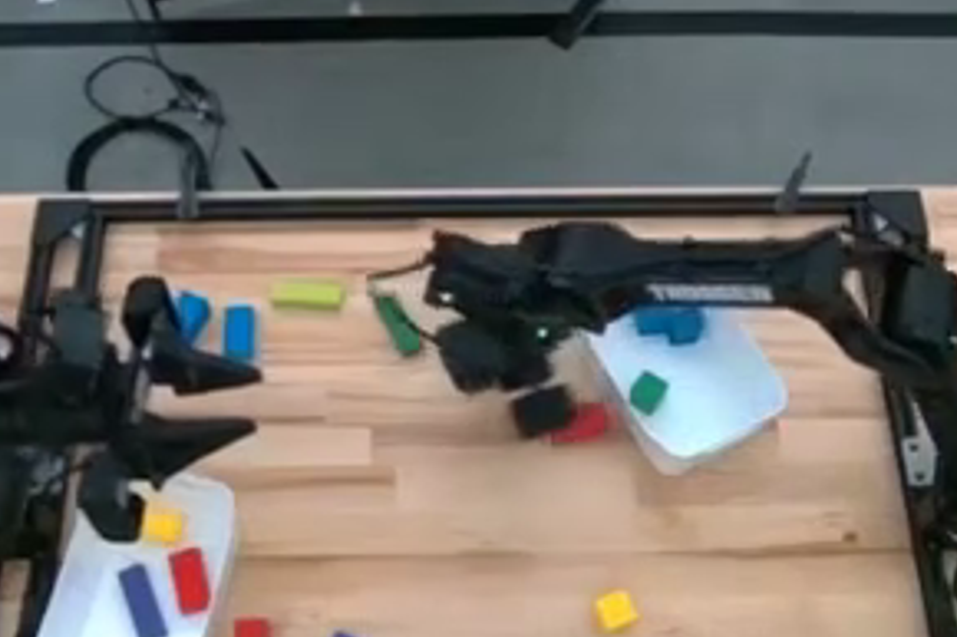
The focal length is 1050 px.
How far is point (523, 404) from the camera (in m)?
0.955
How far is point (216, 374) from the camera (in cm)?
72.3
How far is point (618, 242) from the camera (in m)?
0.805
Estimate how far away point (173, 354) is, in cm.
71.2
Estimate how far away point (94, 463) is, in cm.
64.3
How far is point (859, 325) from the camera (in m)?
0.718
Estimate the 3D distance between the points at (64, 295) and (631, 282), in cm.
39.6
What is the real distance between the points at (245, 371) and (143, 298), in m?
0.090
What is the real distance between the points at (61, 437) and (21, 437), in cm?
2.6
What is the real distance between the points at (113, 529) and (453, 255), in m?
0.339
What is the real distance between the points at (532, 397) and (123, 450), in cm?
40.6
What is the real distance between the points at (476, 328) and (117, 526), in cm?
38.6
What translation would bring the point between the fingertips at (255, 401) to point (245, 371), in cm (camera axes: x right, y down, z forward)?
-0.9, -2.0, 0.9
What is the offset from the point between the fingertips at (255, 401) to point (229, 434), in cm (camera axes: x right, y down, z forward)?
-1.3, 2.1, -1.9
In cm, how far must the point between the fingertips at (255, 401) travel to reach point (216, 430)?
3.7
